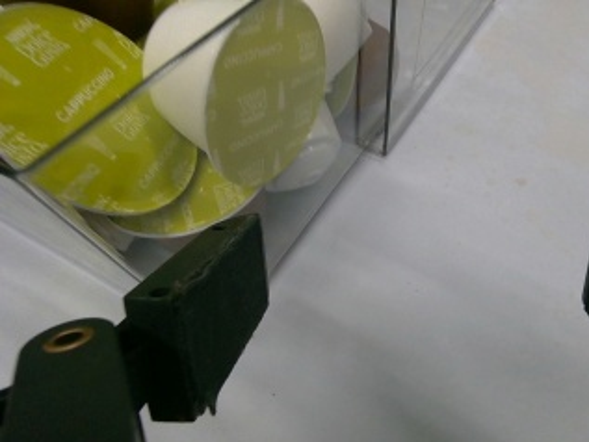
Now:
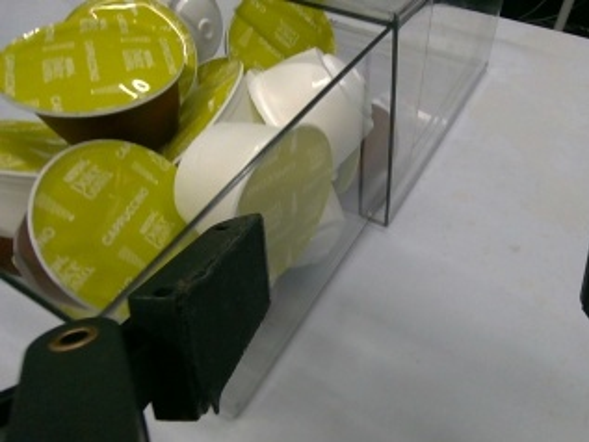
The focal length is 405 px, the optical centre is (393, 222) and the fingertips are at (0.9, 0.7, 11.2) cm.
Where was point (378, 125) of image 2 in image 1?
[377, 40]
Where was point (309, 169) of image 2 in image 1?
[298, 59]
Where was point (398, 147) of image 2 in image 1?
[397, 78]
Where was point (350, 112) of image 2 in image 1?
[346, 8]
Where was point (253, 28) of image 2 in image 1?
out of view
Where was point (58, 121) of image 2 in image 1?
out of view
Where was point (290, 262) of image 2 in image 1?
[278, 170]
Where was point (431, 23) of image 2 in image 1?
out of view
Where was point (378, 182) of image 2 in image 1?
[376, 111]
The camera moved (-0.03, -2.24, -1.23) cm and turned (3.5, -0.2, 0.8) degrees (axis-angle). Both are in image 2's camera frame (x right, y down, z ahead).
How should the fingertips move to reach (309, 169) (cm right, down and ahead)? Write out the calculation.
Match in image 1: (298, 59)
Lens distortion: small
With the camera's turn undone = (298, 59) rotated by (-3.5, 0.2, -0.8) degrees = (300, 88)
Disparity in y = 88 - 169 = -81 px
Pixels from centre = 88 - 222 = -134 px
Depth = (focal length × move down - pixels from centre × move ahead) / disparity = (405 × (-2.24) - (-134) × (-1.23)) / (-81) = (-907.2 - 164.82) / (-81) = -1072.02 / (-81) = 13.2 cm
Right of the camera = (x - centre x) × depth / focal length = (309 - 393) × 13.2 / 405 = -2.7 cm
Down from the camera = (y - centre y) × depth / focal length = (169 - 222) × 13.2 / 405 = -1.7 cm
From the fingertips = (right, down, depth) - fingertips = (-2.7, -1.7, 13.2) - (0.9, 0.7, 11.2) = (-3.6, -2.4, 2.0) cm
Between the fingers? no
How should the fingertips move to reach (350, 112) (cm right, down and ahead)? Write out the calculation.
Match in image 1: (346, 8)
Lens distortion: small
With the camera's turn undone = (346, 8) rotated by (-3.5, 0.2, -0.8) degrees = (346, 39)
Disparity in y = 39 - 112 = -73 px
Pixels from centre = 39 - 222 = -183 px
Depth = (focal length × move down - pixels from centre × move ahead) / disparity = (405 × (-2.24) - (-183) × (-1.23)) / (-73) = (-907.2 - 225.09) / (-73) = -1132.29 / (-73) = 15.5 cm
Right of the camera = (x - centre x) × depth / focal length = (350 - 393) × 15.5 / 405 = -1.6 cm
Down from the camera = (y - centre y) × depth / focal length = (112 - 222) × 15.5 / 405 = -4.2 cm
From the fingertips = (right, down, depth) - fingertips = (-1.6, -4.2, 15.5) - (0.9, 0.7, 11.2) = (-2.5, -4.9, 4.3) cm
Between the fingers? no
